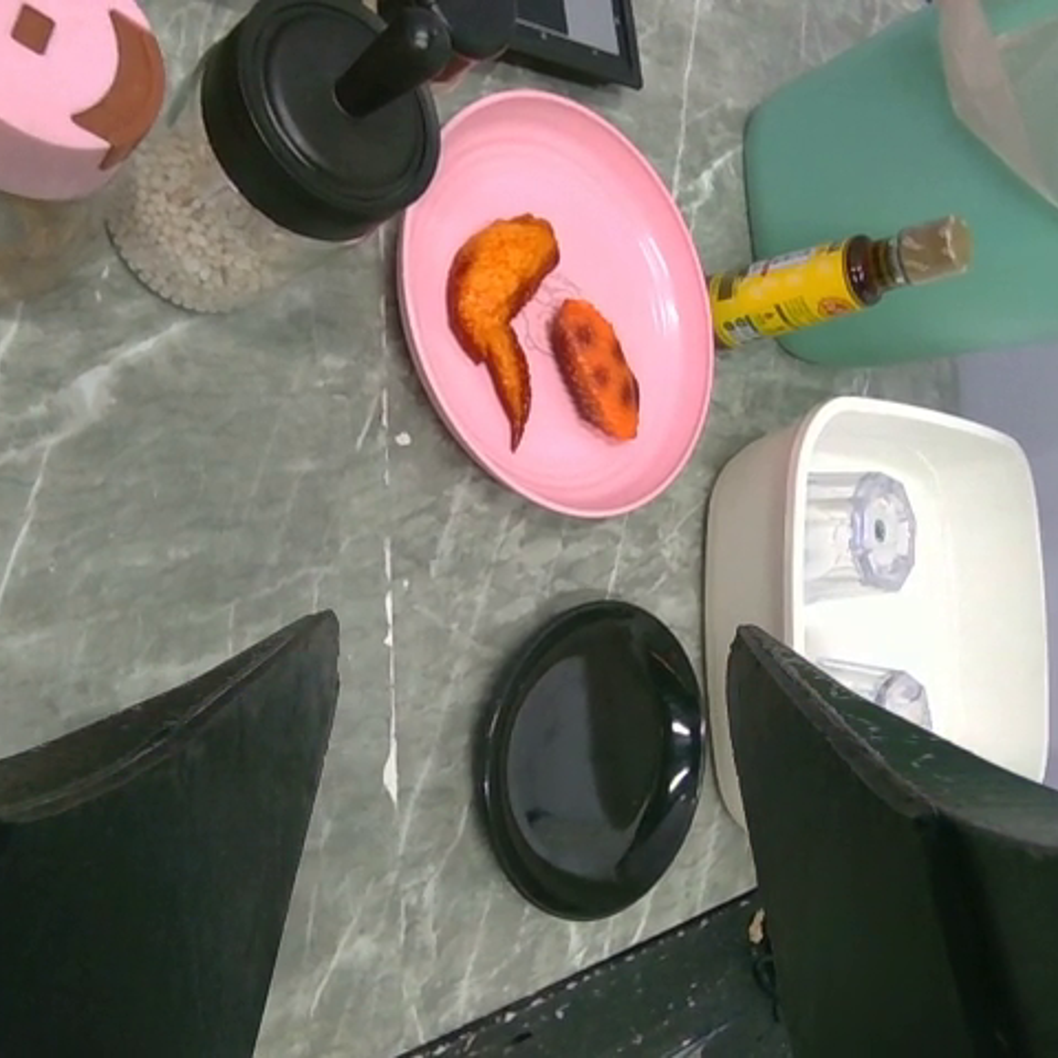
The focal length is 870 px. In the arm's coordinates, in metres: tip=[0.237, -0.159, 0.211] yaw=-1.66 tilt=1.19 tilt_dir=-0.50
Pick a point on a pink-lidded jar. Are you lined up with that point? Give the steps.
Pink-lidded jar: at (9, 78)
Where the gripper would land if it went straight down: (137, 638)
Error right in the picture ≈ -0.070 m
Error up in the picture ≈ 0.114 m
Picture right, in the arm's axes = (cos(yaw), sin(yaw)) = (cos(-1.66), sin(-1.66)) = (-0.089, -0.996)
Picture up, in the arm's axes = (-sin(yaw), cos(yaw)) = (0.996, -0.089)
Move = error right · picture right + error up · picture up = -0.070 · (-0.089, -0.996) + 0.114 · (0.996, -0.089) = (0.120, 0.060) m
Target = tip + move = (0.237, -0.159) + (0.120, 0.060) = (0.357, -0.099) m
Distance to move = √(0.120² + 0.060²) = 0.134 m
Lined up (within 0.02 m)? 0.134 ≥ 0.02, so no
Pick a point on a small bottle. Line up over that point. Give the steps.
Small bottle: at (812, 283)
Where the gripper would land if it went straight down: (137, 638)
Error right in the picture ≈ 0.285 m
Error up in the picture ≈ 0.188 m
Picture right, in the arm's axes = (cos(yaw), sin(yaw)) = (cos(-1.66), sin(-1.66)) = (-0.089, -0.996)
Picture up, in the arm's axes = (-sin(yaw), cos(yaw)) = (0.996, -0.089)
Move = error right · picture right + error up · picture up = 0.285 · (-0.089, -0.996) + 0.188 · (0.996, -0.089) = (0.162, -0.301) m
Target = tip + move = (0.237, -0.159) + (0.162, -0.301) = (0.399, -0.460) m
Distance to move = √(0.162² + (-0.301)²) = 0.342 m
Lined up already (within 0.02 m)? 0.342 ≥ 0.02, so no
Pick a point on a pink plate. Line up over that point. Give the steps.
Pink plate: at (633, 175)
Where the gripper would land if it went straight down: (137, 638)
Error right in the picture ≈ 0.213 m
Error up in the picture ≈ 0.243 m
Picture right, in the arm's axes = (cos(yaw), sin(yaw)) = (cos(-1.66), sin(-1.66)) = (-0.089, -0.996)
Picture up, in the arm's axes = (-sin(yaw), cos(yaw)) = (0.996, -0.089)
Move = error right · picture right + error up · picture up = 0.213 · (-0.089, -0.996) + 0.243 · (0.996, -0.089) = (0.223, -0.234) m
Target = tip + move = (0.237, -0.159) + (0.223, -0.234) = (0.460, -0.393) m
Distance to move = √(0.223² + (-0.234)²) = 0.323 m
Lined up already (within 0.02 m)? 0.323 ≥ 0.02, so no
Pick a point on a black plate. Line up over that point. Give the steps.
Black plate: at (596, 761)
Where the gripper would land if it went straight down: (137, 638)
Error right in the picture ≈ 0.215 m
Error up in the picture ≈ -0.055 m
Picture right, in the arm's axes = (cos(yaw), sin(yaw)) = (cos(-1.66), sin(-1.66)) = (-0.089, -0.996)
Picture up, in the arm's axes = (-sin(yaw), cos(yaw)) = (0.996, -0.089)
Move = error right · picture right + error up · picture up = 0.215 · (-0.089, -0.996) + (-0.055) · (0.996, -0.089) = (-0.074, -0.209) m
Target = tip + move = (0.237, -0.159) + (-0.074, -0.209) = (0.163, -0.368) m
Distance to move = √((-0.074)² + (-0.209)²) = 0.222 m
Lined up already (within 0.02 m)? 0.222 ≥ 0.02, so no
